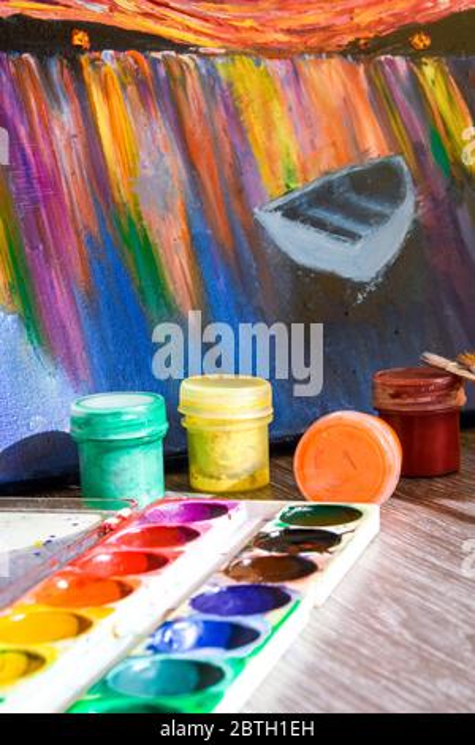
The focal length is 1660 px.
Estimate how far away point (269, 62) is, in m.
0.709
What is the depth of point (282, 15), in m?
0.710
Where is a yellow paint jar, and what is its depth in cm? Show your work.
Pixel: (227, 431)
Opposite edges: (222, 376), (231, 490)
Size in the image = sqrt((231 - 222)^2 + (490 - 376)^2) = 114 px
Physical size ≈ 4.5 cm
Distance = focal length * physical size / size in the image = 1660 * 4.5 / 114 = 65.5 cm
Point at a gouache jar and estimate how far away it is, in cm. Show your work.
Pixel: (121, 446)
Opposite edges: (113, 393), (130, 498)
Size in the image = sqrt((130 - 113)^2 + (498 - 393)^2) = 106 px
Physical size ≈ 4.0 cm
Distance = focal length * physical size / size in the image = 1660 * 4.0 / 106 = 62.6 cm
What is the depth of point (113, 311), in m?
0.680
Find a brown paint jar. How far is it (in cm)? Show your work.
Pixel: (423, 417)
Opposite edges: (404, 368), (444, 474)
Size in the image = sqrt((444 - 404)^2 + (474 - 368)^2) = 113 px
Physical size ≈ 4.6 cm
Distance = focal length * physical size / size in the image = 1660 * 4.6 / 113 = 67.6 cm
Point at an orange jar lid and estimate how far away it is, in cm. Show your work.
Pixel: (349, 460)
Opposite edges: (293, 465), (401, 454)
Size in the image = sqrt((401 - 293)^2 + (465 - 454)^2) = 109 px
Physical size ≈ 4.1 cm
Distance = focal length * physical size / size in the image = 1660 * 4.1 / 109 = 62.4 cm
